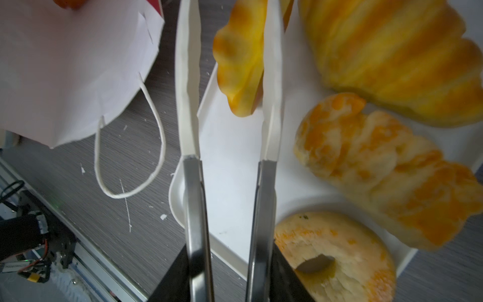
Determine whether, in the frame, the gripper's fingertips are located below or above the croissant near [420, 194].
In the frame, the gripper's fingertips are below the croissant near [420, 194].
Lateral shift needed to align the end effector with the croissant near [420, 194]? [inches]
Roughly 4.4 in right.
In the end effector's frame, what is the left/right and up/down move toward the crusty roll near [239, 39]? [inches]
The gripper should go 0.3 in right and 3.9 in up.
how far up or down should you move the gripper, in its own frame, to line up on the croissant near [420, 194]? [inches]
The up/down offset of the croissant near [420, 194] from the tool axis, in the gripper frame, is 0.9 in up.
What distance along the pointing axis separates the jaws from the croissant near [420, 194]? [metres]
0.014 m along the approach axis.
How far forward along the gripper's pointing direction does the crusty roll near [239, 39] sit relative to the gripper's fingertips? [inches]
Roughly 2.8 in.
